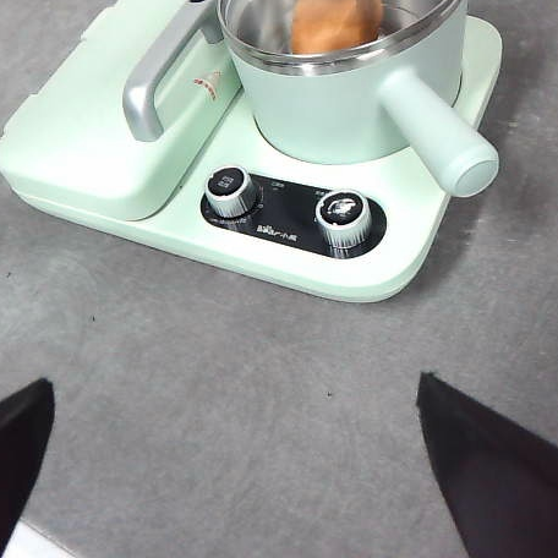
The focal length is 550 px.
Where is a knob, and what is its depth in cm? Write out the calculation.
Location: (342, 209)
Endpoints: (343, 191), (343, 247)
Size in the image = 247 - 191 = 56 px
Real size ~ 3.6 cm
Depth = focal length * real size / size in the image = 550 * 3.6 / 56 = 35.4 cm
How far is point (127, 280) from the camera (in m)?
0.458
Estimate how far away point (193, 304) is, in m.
0.426
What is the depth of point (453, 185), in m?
0.287
